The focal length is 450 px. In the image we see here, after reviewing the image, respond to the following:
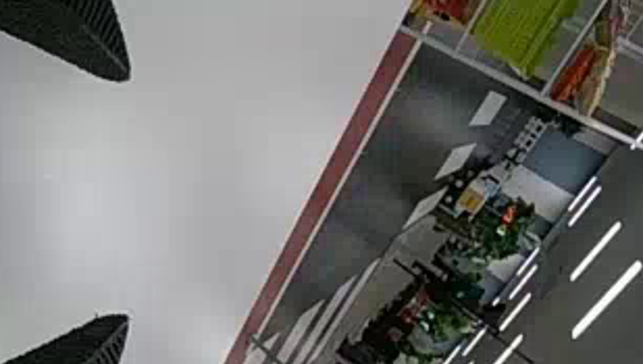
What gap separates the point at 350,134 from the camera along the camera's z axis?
299.9 cm

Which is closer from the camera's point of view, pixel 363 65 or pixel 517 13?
pixel 363 65

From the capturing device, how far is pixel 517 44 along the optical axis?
1.32 meters

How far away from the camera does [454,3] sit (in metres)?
1.43

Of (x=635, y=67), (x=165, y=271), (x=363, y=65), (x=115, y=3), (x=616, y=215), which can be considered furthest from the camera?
(x=616, y=215)

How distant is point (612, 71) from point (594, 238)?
7.55 meters

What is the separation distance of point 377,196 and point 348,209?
2.039 feet

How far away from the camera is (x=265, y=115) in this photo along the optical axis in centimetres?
40.3

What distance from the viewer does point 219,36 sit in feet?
0.99

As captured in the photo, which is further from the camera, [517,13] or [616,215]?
[616,215]

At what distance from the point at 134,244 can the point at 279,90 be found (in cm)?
17.8

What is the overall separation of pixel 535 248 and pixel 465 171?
349.8 cm

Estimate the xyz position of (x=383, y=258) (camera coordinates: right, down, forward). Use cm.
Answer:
(92.0, 114.6, 668.0)

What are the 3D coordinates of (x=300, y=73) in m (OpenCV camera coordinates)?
(-0.019, -0.097, 0.410)

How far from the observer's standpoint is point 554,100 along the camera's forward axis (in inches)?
49.59

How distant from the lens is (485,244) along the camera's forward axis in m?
8.52

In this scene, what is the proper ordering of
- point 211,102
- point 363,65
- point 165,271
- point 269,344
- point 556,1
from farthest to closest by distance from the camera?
point 269,344, point 556,1, point 363,65, point 165,271, point 211,102

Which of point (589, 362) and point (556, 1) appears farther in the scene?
point (589, 362)

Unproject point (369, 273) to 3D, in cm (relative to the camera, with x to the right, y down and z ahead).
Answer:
(67.6, 130.8, 639.9)

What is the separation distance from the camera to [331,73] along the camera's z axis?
0.46 metres

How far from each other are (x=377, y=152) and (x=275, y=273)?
1.26 m

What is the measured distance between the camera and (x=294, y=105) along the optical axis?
43.5 centimetres

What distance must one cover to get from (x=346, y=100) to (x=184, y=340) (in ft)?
1.15
